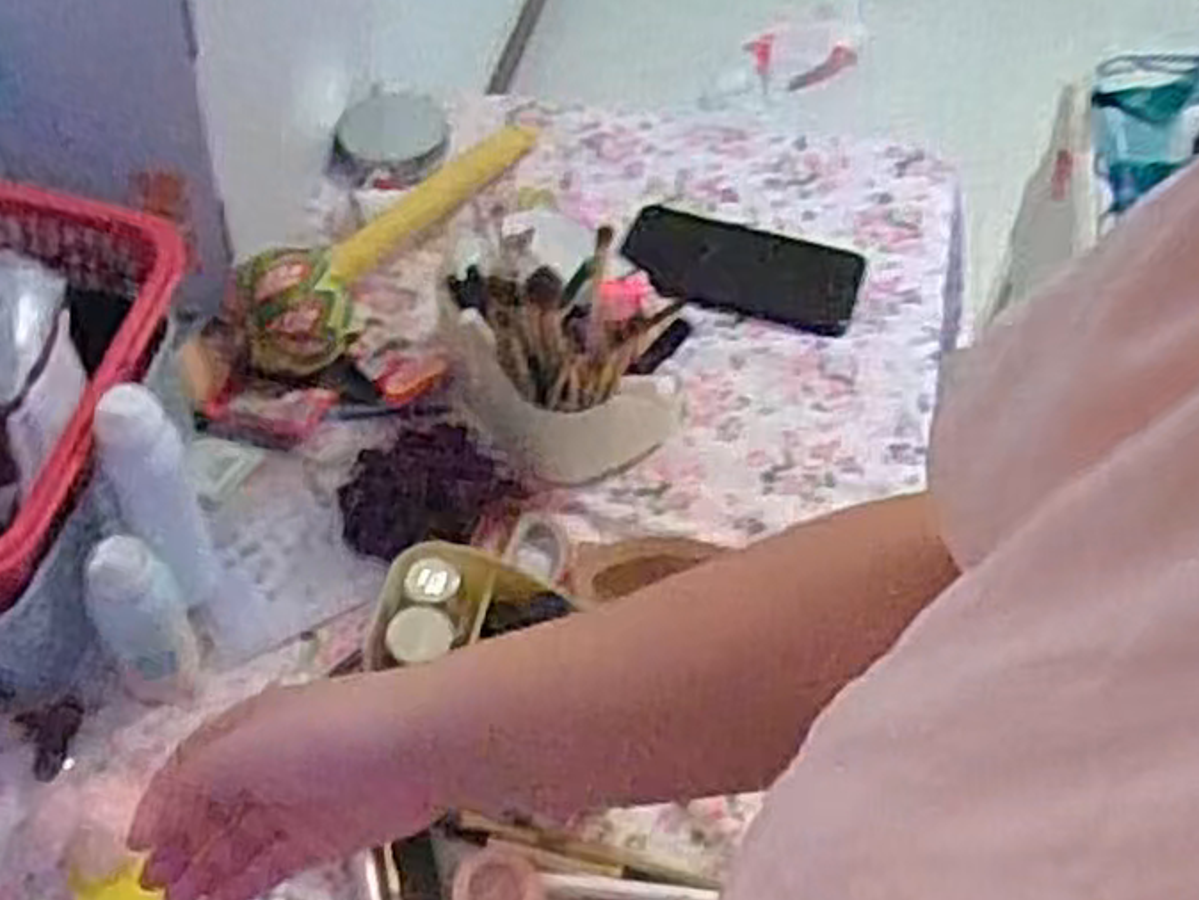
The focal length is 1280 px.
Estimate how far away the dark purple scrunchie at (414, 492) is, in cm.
76.3
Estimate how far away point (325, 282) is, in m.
0.85
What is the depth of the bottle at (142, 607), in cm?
66.6
